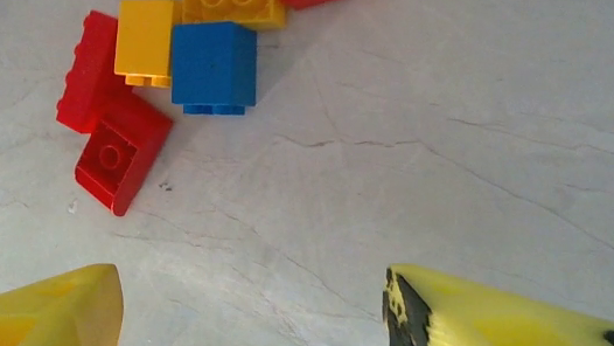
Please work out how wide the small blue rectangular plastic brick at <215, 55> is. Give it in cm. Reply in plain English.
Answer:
In reality, the small blue rectangular plastic brick at <215, 55> is 4.2 cm wide.
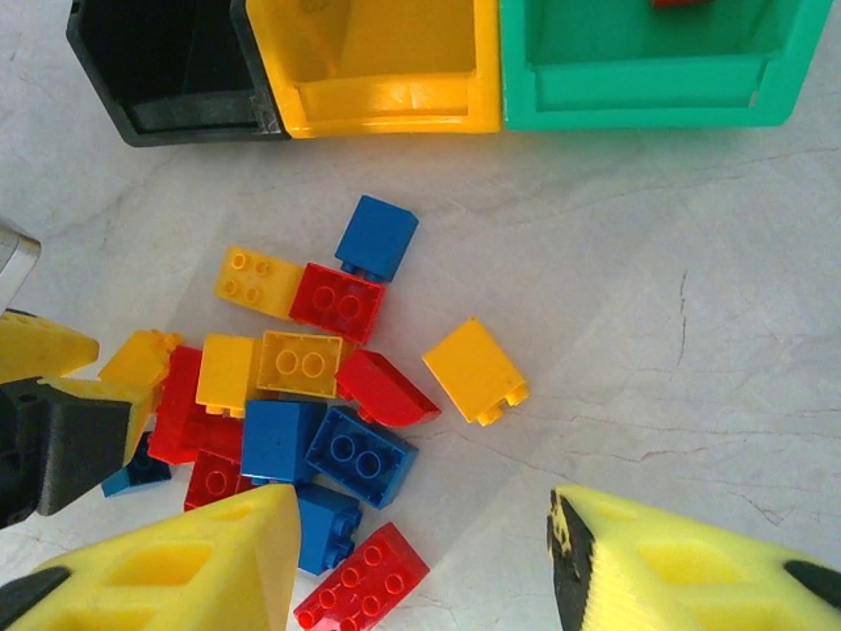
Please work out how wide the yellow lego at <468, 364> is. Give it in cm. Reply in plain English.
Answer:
In reality, the yellow lego at <468, 364> is 3.1 cm wide.
